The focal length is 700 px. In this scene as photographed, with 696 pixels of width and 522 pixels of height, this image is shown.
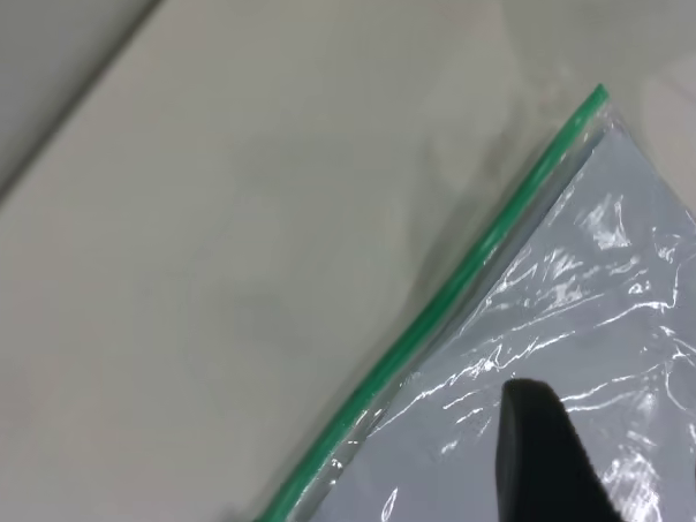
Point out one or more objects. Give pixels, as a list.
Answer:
- bag (584, 332)
- green strip (446, 295)

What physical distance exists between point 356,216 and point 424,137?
0.058 metres

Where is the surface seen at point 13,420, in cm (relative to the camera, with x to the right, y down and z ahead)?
(-13.3, 6.4, 28.6)

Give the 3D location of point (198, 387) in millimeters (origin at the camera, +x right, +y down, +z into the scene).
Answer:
(-64, 55, 307)

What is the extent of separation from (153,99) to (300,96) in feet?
0.223

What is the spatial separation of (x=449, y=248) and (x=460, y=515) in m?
0.126

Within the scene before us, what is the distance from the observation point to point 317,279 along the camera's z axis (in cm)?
32.8

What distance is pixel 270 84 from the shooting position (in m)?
0.342

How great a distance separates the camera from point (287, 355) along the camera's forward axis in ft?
1.045

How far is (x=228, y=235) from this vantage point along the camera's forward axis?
32.3 cm

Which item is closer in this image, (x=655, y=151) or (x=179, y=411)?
(x=179, y=411)

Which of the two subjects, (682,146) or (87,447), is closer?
(87,447)

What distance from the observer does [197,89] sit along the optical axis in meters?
0.333

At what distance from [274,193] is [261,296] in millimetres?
50

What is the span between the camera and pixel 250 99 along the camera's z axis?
0.338 meters

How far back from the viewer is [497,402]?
33.6cm

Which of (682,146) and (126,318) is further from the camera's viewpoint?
(682,146)

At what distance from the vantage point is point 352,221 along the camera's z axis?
33.9 cm
